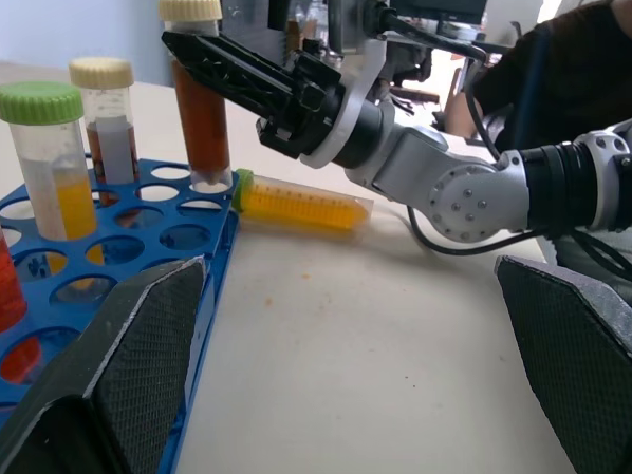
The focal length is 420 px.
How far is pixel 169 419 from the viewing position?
7.9 centimetres

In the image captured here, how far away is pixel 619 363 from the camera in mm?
63

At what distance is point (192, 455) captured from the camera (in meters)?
0.173

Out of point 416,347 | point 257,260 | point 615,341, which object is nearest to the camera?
point 615,341

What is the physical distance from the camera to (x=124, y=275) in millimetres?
198

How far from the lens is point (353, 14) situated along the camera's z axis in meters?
0.233

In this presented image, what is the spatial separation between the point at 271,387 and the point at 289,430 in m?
0.024

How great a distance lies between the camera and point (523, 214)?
0.279 meters

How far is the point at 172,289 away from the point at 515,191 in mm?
252

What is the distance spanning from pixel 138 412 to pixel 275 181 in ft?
0.961

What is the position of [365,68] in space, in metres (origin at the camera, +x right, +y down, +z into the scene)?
(0.029, -0.101, 0.246)

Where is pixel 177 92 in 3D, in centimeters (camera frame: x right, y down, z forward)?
(-8.4, -8.8, 25.2)

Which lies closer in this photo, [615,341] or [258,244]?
[615,341]

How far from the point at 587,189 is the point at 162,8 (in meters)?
0.277

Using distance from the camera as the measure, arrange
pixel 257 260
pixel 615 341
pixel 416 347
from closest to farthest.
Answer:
pixel 615 341 → pixel 416 347 → pixel 257 260

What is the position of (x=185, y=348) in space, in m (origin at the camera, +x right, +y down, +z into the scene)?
(-0.028, 0.024, 0.089)

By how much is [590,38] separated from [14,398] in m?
1.127

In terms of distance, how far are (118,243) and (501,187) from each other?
23.8 centimetres

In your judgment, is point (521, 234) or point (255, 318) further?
point (521, 234)

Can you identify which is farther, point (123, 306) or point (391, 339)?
point (391, 339)

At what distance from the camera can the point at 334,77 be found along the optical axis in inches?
9.98

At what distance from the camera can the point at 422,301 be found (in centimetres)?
27.8

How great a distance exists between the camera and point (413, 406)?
0.677 feet
